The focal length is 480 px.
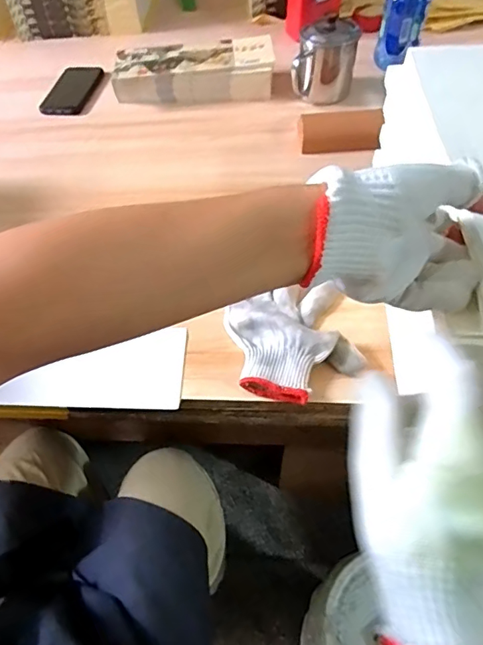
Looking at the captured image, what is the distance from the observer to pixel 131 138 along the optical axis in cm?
79.8

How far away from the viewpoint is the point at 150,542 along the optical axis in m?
0.523

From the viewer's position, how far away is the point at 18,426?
0.663m

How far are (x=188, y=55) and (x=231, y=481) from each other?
0.952 m

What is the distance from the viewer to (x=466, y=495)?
0.770 feet

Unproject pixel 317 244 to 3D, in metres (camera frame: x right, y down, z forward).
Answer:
(0.042, -0.042, 0.280)

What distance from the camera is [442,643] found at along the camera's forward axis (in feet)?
0.742

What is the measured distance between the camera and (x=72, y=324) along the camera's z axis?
0.248 metres

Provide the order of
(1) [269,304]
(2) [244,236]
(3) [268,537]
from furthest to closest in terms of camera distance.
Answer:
(3) [268,537] → (1) [269,304] → (2) [244,236]

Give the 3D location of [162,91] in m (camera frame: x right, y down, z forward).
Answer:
(-0.133, -0.377, 0.822)

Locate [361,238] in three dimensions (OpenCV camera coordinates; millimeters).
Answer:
(68, -47, 290)

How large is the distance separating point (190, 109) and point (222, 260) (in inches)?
25.92

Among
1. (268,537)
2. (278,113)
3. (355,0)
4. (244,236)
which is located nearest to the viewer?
(244,236)

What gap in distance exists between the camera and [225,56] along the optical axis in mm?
815

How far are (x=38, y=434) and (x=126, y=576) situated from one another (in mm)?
237

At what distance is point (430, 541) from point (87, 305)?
0.206m

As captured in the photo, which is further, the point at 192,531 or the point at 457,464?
the point at 192,531

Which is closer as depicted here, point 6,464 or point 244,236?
point 244,236

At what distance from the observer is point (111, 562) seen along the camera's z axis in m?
0.519

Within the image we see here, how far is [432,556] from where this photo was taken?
0.762 feet

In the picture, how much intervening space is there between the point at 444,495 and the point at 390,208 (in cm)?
15.6

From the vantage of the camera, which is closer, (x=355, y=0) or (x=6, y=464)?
(x=6, y=464)

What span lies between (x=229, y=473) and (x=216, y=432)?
61.8 cm
